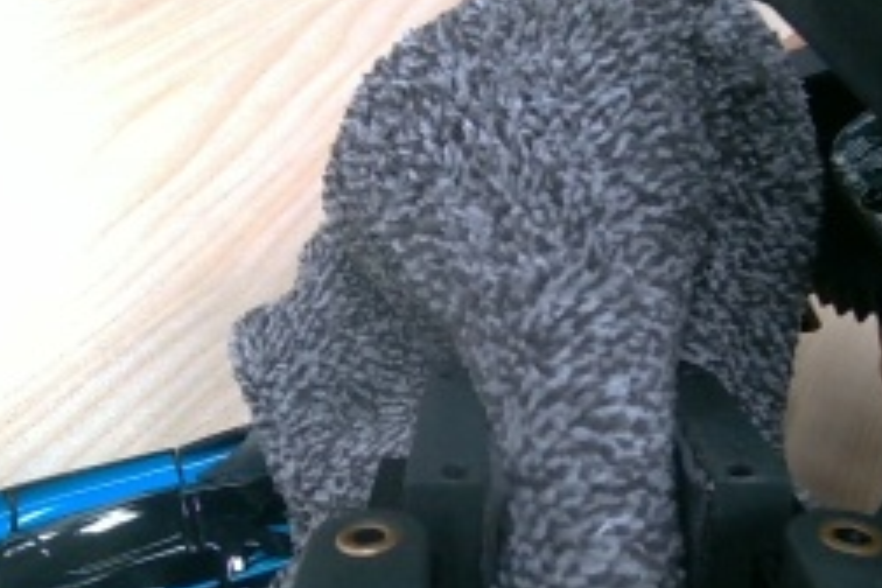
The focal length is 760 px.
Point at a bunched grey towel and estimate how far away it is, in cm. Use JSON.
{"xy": [575, 215], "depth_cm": 8.4}
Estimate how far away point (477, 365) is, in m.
0.084
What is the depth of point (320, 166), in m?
0.210
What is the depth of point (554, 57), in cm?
9.3
